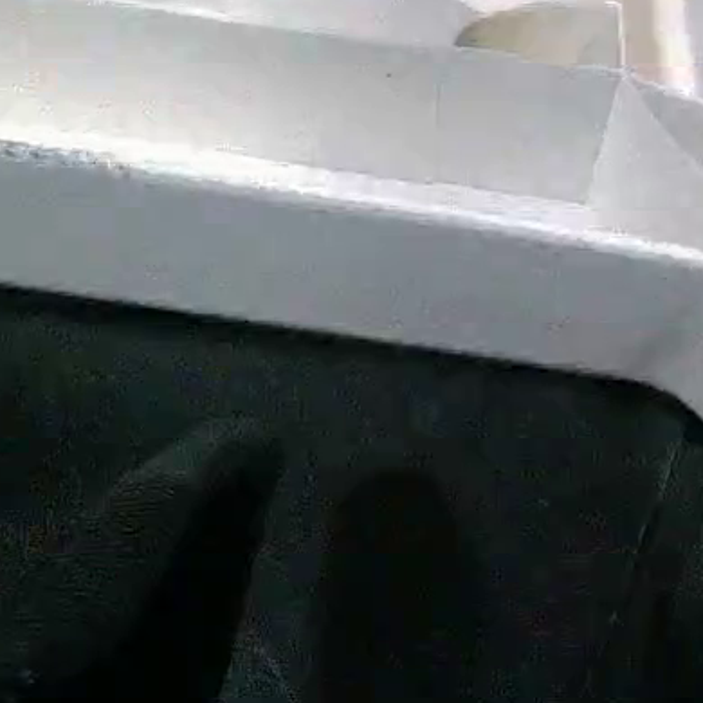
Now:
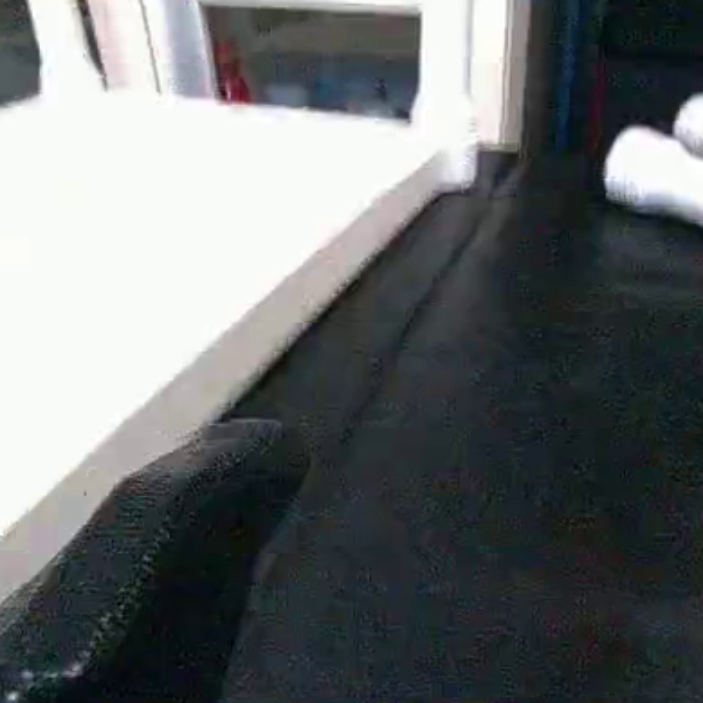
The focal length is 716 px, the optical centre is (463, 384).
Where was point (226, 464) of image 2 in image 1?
on the gripper
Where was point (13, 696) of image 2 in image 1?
on the gripper
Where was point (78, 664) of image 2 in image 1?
on the gripper
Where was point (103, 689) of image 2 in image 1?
on the gripper
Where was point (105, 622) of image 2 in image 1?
on the gripper
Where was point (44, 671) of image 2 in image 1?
on the gripper
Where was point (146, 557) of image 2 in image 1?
on the gripper
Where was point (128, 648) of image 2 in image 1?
on the gripper
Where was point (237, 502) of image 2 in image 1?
on the gripper
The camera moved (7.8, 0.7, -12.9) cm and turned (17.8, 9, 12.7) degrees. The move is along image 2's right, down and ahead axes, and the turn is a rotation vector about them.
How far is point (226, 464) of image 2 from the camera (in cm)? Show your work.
Same point in image 1: it moves with the camera, so can't triangulate
Estimated depth ≈ 8.3 cm
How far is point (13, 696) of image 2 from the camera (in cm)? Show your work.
Same point in image 1: it moves with the camera, so can't triangulate
Estimated depth ≈ 5.2 cm
